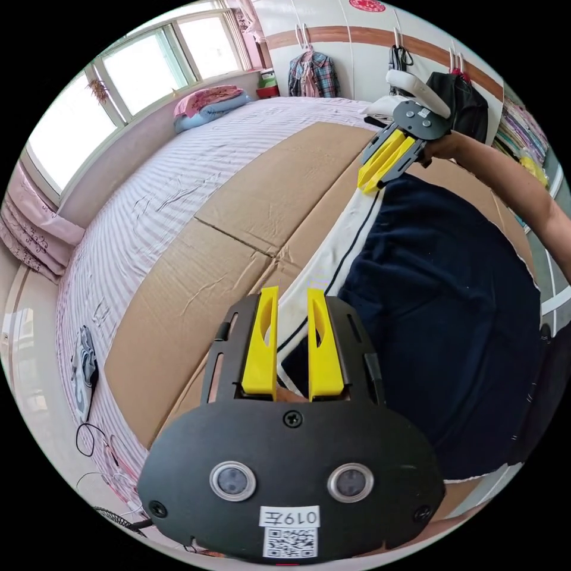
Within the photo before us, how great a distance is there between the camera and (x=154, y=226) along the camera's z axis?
21.51 inches

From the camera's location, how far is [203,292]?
0.359 meters

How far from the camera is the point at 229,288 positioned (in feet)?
1.153

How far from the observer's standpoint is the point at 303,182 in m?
0.435

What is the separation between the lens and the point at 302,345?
0.265m

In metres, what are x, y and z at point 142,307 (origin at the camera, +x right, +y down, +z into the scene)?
(-0.426, 0.051, 0.378)

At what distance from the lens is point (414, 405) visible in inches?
8.05

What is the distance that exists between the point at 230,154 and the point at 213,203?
0.456m

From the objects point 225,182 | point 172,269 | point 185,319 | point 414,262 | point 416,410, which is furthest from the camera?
point 225,182

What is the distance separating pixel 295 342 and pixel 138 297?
500mm

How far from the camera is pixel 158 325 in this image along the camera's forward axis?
0.348 meters

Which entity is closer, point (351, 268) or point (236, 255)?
point (351, 268)

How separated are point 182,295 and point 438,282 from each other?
1.908ft

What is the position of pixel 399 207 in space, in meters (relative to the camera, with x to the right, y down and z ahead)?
(0.269, -0.199, 0.325)

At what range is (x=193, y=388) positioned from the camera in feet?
0.930

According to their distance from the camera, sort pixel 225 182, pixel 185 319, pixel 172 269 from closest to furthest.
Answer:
1. pixel 185 319
2. pixel 172 269
3. pixel 225 182

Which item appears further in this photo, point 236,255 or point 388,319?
point 236,255

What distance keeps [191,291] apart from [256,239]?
199 millimetres

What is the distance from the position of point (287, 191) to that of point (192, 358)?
19.16 inches

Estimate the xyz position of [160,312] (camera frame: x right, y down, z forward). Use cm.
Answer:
(-33.4, 5.8, 36.1)

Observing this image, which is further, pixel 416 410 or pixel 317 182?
pixel 317 182

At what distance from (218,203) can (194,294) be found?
0.300 m

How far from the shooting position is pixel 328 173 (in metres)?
0.437
